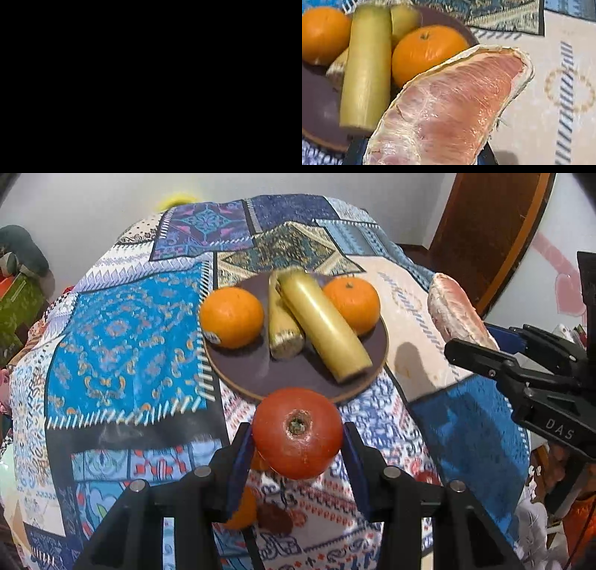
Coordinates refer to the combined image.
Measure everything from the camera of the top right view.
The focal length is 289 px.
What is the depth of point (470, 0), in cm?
36.8
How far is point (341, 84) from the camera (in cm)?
25.3
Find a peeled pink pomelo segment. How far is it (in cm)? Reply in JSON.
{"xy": [439, 145], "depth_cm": 9.4}
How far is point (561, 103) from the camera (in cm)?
23.6
